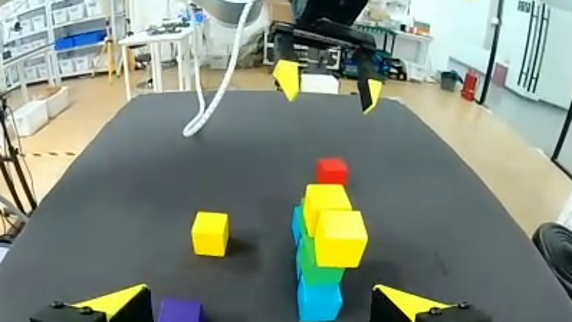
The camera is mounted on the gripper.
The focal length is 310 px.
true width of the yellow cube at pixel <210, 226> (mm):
34
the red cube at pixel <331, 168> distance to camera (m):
0.378
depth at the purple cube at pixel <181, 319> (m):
0.195
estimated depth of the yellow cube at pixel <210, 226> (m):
0.279
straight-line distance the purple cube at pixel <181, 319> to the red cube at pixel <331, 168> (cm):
25.8
